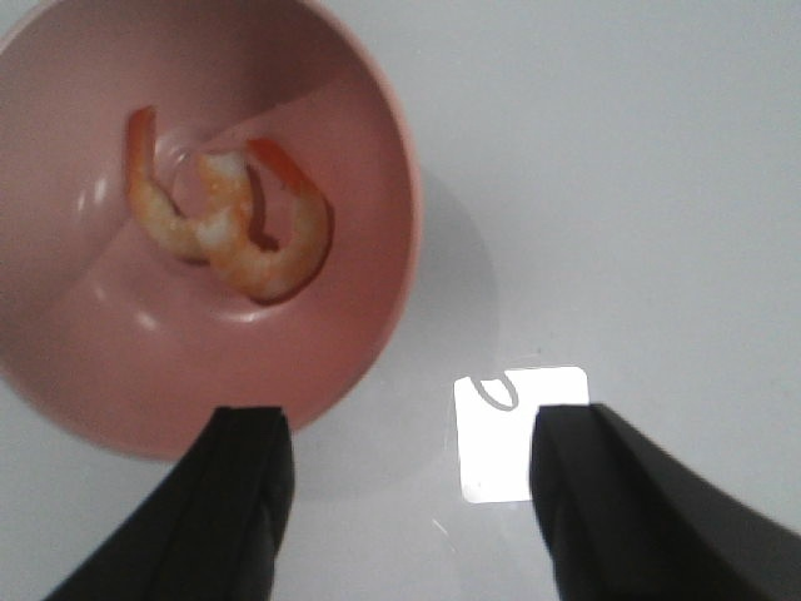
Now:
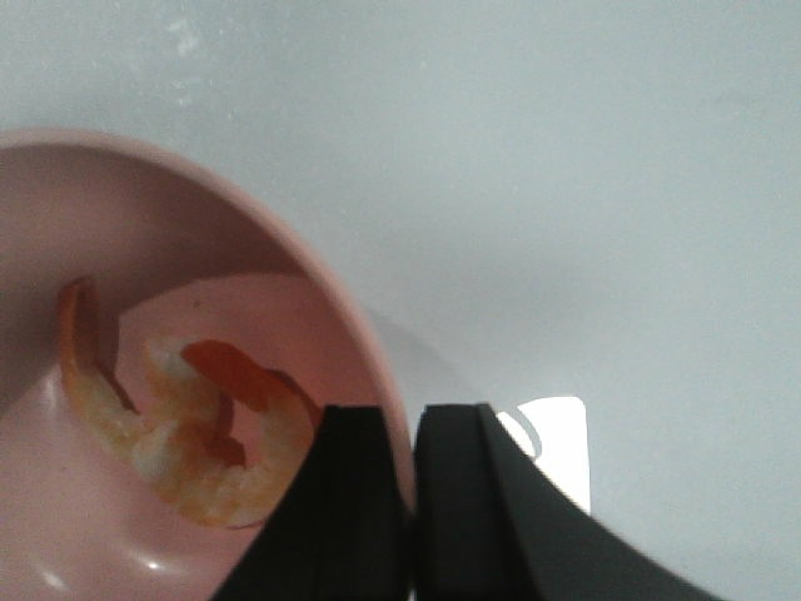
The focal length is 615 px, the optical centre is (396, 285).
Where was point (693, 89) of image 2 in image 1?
out of view
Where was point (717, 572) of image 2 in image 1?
[670, 320]
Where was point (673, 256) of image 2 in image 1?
[634, 57]
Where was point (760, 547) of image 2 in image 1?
[705, 299]
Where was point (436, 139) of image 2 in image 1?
out of view
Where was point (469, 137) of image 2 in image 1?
out of view
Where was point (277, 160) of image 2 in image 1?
out of view
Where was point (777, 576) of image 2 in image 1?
[720, 323]
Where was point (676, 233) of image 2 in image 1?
[636, 38]
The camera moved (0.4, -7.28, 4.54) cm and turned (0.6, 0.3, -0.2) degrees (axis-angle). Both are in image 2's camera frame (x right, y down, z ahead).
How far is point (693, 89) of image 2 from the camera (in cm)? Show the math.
Match in image 1: out of view, so can't triangulate
Depth ≈ 18.3 cm
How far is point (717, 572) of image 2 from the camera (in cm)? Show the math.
Match in image 1: (670, 320)
Lens distortion: small
With the camera's turn undone = (670, 320) rotated by (-0.6, -0.3, 0.2) degrees = (666, 327)
Disparity in y = 327 - 572 = -245 px
Pixels from centre = 327 - 285 = 42 px
Depth = (focal length × move down - pixels from centre × move ahead) / disparity = (615 × (-7.28) - 42 × 4.54) / (-245) = (-4477.2 - 190.68) / (-245) = -4667.88 / (-245) = 19.1 cm
